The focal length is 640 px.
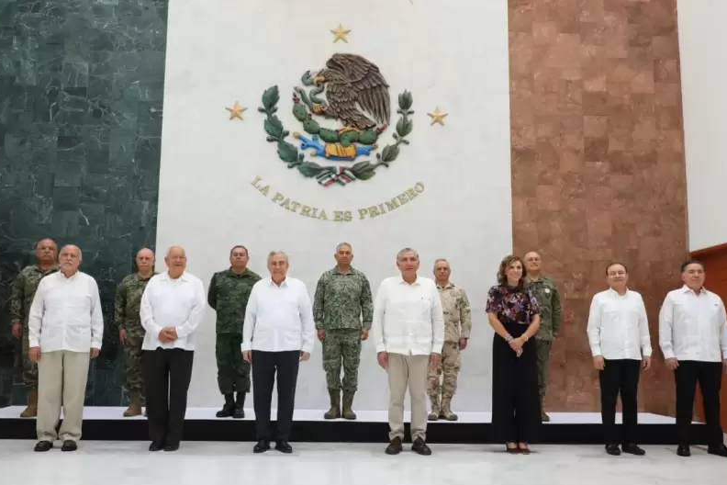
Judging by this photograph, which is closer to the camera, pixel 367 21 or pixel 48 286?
pixel 48 286

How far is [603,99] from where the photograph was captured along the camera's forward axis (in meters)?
6.82

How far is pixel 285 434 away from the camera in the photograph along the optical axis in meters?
4.54

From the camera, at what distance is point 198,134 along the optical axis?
6524 millimetres

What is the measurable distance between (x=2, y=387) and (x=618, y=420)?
5722 mm

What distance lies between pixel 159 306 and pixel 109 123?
2768 millimetres

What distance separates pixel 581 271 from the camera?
6.51 meters

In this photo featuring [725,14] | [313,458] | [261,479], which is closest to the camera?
[261,479]

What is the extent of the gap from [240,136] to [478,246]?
268 centimetres

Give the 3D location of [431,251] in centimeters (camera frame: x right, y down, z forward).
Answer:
(69, 9, 650)

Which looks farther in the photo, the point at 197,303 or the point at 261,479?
the point at 197,303

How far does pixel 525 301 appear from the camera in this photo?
4570mm

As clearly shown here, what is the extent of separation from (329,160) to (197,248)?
63.0 inches

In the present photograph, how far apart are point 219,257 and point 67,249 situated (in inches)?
73.2

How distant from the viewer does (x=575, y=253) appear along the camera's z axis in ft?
21.4

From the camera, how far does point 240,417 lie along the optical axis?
17.2 ft

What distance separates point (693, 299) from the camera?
489 centimetres

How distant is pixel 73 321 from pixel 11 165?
8.68ft

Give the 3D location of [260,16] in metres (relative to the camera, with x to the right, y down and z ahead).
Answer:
(-1.08, -2.36, 6.73)

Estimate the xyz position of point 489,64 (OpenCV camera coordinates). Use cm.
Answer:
(132, -187, 681)

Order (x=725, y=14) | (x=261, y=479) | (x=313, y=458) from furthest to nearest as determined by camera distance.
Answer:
(x=725, y=14), (x=313, y=458), (x=261, y=479)

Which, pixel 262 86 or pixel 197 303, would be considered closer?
pixel 197 303

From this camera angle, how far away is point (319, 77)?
6.68 meters
